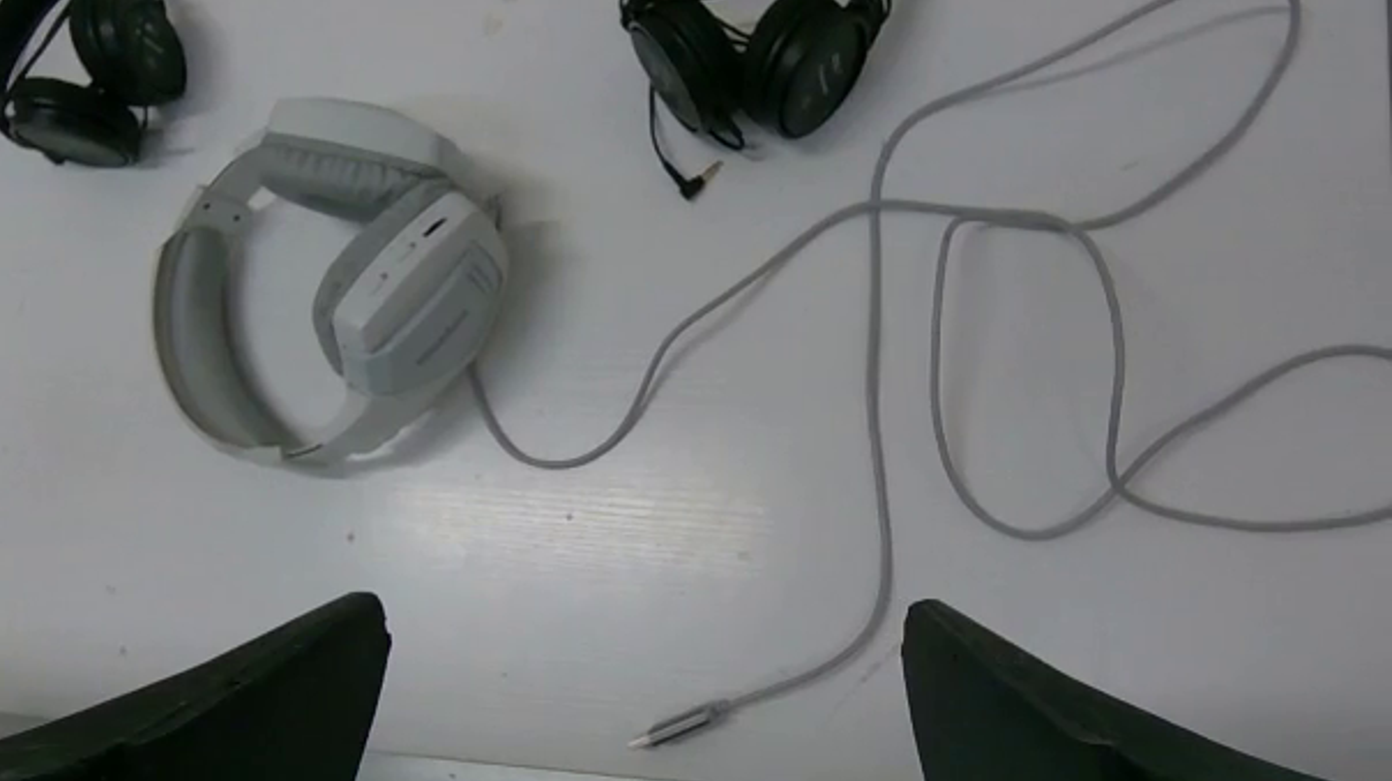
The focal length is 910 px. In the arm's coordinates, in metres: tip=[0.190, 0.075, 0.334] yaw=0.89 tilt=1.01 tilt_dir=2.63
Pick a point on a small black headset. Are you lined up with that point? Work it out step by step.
Small black headset: at (789, 70)
Where the gripper would land if it went straight down: (832, 611)
Error right in the image ≈ -0.009 m
Error up in the image ≈ 0.257 m
Image right, in the arm's axes = (cos(yaw), sin(yaw)) = (cos(0.89), sin(0.89)) = (0.629, 0.777)
Image up, in the arm's axes = (-sin(yaw), cos(yaw)) = (-0.777, 0.629)
Move = error right × image right + error up × image up = -0.009 × (0.629, 0.777) + 0.257 × (-0.777, 0.629) = (-0.205, 0.155) m
Target = tip + move = (0.190, 0.075) + (-0.205, 0.155) = (-0.015, 0.230) m
Distance to move = √((-0.205)² + 0.155²) = 0.257 m
Lined up (within 0.02 m)? 0.257 ≥ 0.02, so no
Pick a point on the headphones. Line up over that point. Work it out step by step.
Headphones: at (406, 305)
Where the gripper would land if it went straight down: (832, 611)
Error right in the image ≈ -0.195 m
Error up in the image ≈ 0.150 m
Image right, in the arm's axes = (cos(yaw), sin(yaw)) = (cos(0.89), sin(0.89)) = (0.629, 0.777)
Image up, in the arm's axes = (-sin(yaw), cos(yaw)) = (-0.777, 0.629)
Move = error right × image right + error up × image up = -0.195 × (0.629, 0.777) + 0.150 × (-0.777, 0.629) = (-0.239, -0.057) m
Target = tip + move = (0.190, 0.075) + (-0.239, -0.057) = (-0.049, 0.018) m
Distance to move = √((-0.239)² + (-0.057)²) = 0.246 m
Lined up before moving (within 0.02 m)? 0.246 ≥ 0.02, so no
